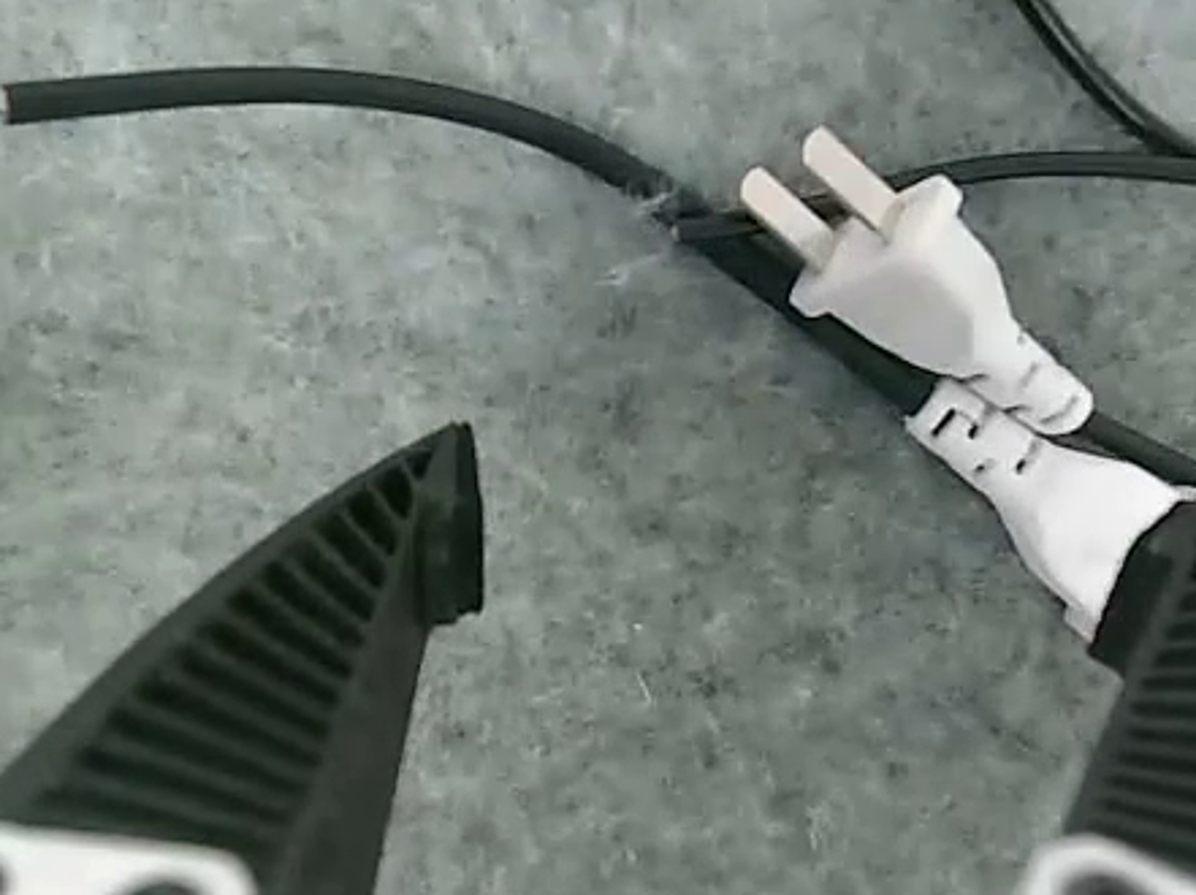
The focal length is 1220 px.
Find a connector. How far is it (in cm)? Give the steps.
Location: (901, 272)
Edges: (890, 350), (959, 212)
Size in the image = √((959 − 890)² + (350 − 212)²) = 154 px
Physical size ≈ 2.0 cm
Depth = focal length × physical size ÷ size in the image = 1220 × 2.0 ÷ 154 = 15.8 cm
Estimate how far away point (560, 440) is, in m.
0.162
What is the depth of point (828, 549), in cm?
16.5
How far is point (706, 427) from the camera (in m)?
0.165
